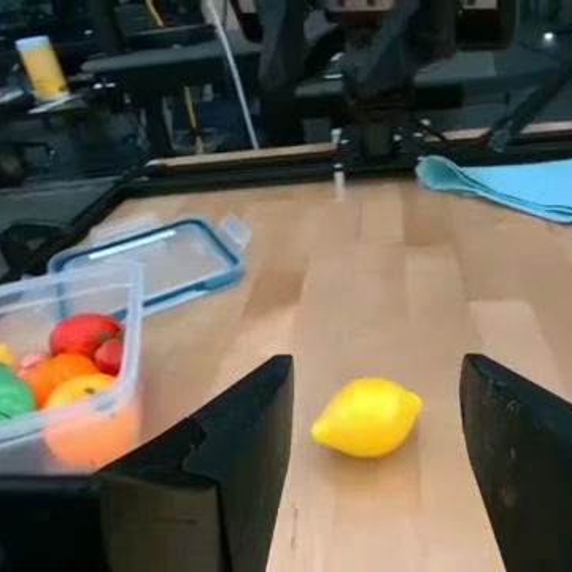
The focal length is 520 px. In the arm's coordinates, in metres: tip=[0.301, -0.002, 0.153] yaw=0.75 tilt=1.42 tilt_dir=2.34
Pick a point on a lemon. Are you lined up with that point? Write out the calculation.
Lemon: pixel (363, 426)
Where the gripper would land if lowered straight down: below the picture
Offset right in the picture ≈ -0.008 m
Offset up in the picture ≈ 0.120 m
Picture right, in the arm's axes = (cos(yaw), sin(yaw)) = (cos(0.75), sin(0.75)) = (0.732, 0.682)
Picture up, in the arm's axes = (-sin(yaw), cos(yaw)) = (-0.682, 0.732)
Move = offset right · picture right + offset up · picture up = -0.008 · (0.732, 0.682) + 0.120 · (-0.682, 0.732) = (-0.088, 0.082) m
Goal = tip + move = (0.301, -0.002) + (-0.088, 0.082) = (0.213, 0.080) m
Distance to move = √((-0.088)² + 0.082²) = 0.120 m
Lined up (within 0.02 m)? 0.120 ≥ 0.02, so no
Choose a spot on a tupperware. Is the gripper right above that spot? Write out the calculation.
Tupperware: pixel (8, 312)
Where the gripper would land if lowered straight down: below the picture
Offset right in the picture ≈ -0.276 m
Offset up in the picture ≈ 0.250 m
Picture right, in the arm's axes = (cos(yaw), sin(yaw)) = (cos(0.75), sin(0.75)) = (0.732, 0.682)
Picture up, in the arm's axes = (-sin(yaw), cos(yaw)) = (-0.682, 0.732)
Move = offset right · picture right + offset up · picture up = -0.276 · (0.732, 0.682) + 0.250 · (-0.682, 0.732) = (-0.373, -0.005) m
Goal = tip + move = (0.301, -0.002) + (-0.373, -0.005) = (-0.072, -0.007) m
Distance to move = √((-0.373)² + (-0.005)²) = 0.373 m
Lined up (within 0.02 m)? 0.373 ≥ 0.02, so no
